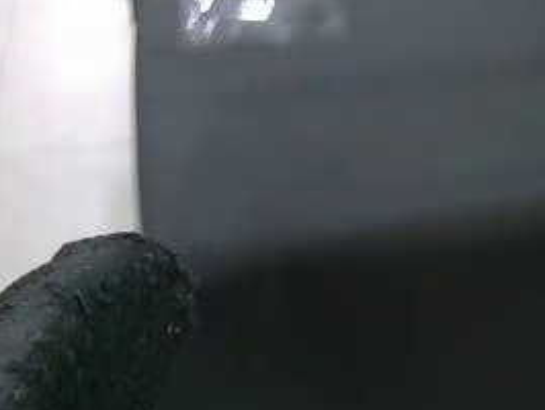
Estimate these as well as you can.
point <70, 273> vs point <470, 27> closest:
Point <70, 273>
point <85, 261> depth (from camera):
8.8 centimeters
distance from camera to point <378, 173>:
26.5 centimeters
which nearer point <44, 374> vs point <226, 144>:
Point <44, 374>
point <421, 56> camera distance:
31.2 centimeters
